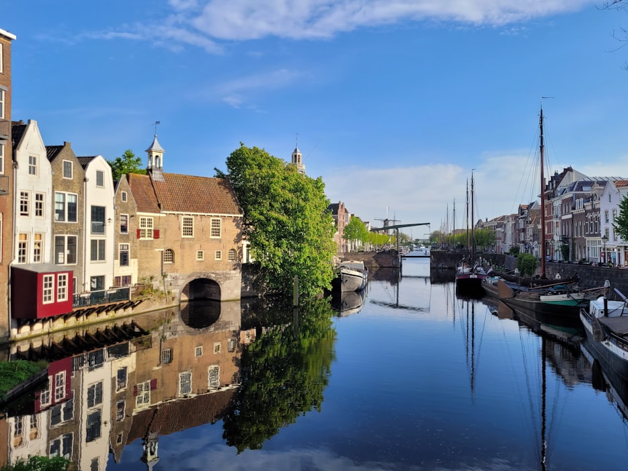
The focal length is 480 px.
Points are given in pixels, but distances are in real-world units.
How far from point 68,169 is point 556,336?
38061 mm

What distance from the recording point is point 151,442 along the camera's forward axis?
1615cm

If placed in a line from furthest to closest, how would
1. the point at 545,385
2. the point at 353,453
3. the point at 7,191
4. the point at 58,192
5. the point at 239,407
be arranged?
1. the point at 58,192
2. the point at 7,191
3. the point at 545,385
4. the point at 239,407
5. the point at 353,453

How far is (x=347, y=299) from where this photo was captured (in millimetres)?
60106

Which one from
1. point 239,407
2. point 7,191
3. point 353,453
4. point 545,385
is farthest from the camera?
point 7,191

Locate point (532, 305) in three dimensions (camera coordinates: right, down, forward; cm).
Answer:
(2030, 651, 4465)

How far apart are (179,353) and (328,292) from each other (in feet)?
132

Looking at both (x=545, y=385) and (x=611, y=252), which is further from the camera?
(x=611, y=252)

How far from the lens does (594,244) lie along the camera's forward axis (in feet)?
221

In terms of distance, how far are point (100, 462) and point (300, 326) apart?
24.5 meters

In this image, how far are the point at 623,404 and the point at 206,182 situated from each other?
4166cm

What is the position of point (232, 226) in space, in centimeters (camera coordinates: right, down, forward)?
(-861, -99, 5089)

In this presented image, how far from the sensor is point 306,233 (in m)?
50.5

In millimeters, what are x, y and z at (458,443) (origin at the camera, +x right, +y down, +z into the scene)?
(4801, 6921, 16028)

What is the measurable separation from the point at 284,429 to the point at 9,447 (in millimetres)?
8668

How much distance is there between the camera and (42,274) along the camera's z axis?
28.9m

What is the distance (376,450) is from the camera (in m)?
15.5

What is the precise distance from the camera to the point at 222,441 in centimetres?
1627

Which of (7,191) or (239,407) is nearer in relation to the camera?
(239,407)

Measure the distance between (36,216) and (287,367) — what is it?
19.7 meters

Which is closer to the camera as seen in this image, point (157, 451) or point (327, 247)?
point (157, 451)

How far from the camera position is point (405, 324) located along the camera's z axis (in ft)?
134

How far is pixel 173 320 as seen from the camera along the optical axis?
3870cm
